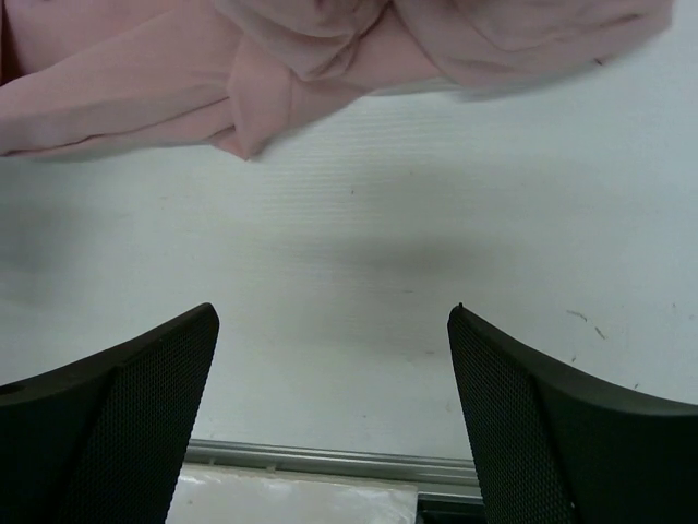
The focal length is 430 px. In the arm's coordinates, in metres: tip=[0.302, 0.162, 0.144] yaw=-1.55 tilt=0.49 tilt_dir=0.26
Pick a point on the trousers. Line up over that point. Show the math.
Trousers: at (305, 66)
Spot straight below the gripper: (367, 212)
Offset right in the picture ≈ -0.034 m
Offset up in the picture ≈ 0.084 m
Picture right, in the arm's axes = (cos(yaw), sin(yaw)) = (cos(-1.55), sin(-1.55)) = (0.021, -1.000)
Picture up, in the arm's axes = (-sin(yaw), cos(yaw)) = (1.000, 0.021)
Move = offset right × picture right + offset up × picture up = -0.034 × (0.021, -1.000) + 0.084 × (1.000, 0.021) = (0.083, 0.036) m
Goal = tip + move = (0.302, 0.162) + (0.083, 0.036) = (0.385, 0.198) m
Length of the move = √(0.083² + 0.036²) = 0.090 m
Lined up to begin with (within 0.02 m)? 0.090 ≥ 0.02, so no
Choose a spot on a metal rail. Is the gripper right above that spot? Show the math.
Metal rail: at (326, 460)
Spot straight below the gripper: (367, 212)
Offset right in the picture ≈ -0.032 m
Offset up in the picture ≈ -0.226 m
Picture right, in the arm's axes = (cos(yaw), sin(yaw)) = (cos(-1.55), sin(-1.55)) = (0.021, -1.000)
Picture up, in the arm's axes = (-sin(yaw), cos(yaw)) = (1.000, 0.021)
Move = offset right × picture right + offset up × picture up = -0.032 × (0.021, -1.000) + (-0.226) × (1.000, 0.021) = (-0.227, 0.027) m
Goal = tip + move = (0.302, 0.162) + (-0.227, 0.027) = (0.075, 0.189) m
Length of the move = √((-0.227)² + 0.027²) = 0.229 m
Lined up (within 0.02 m)? 0.229 ≥ 0.02, so no
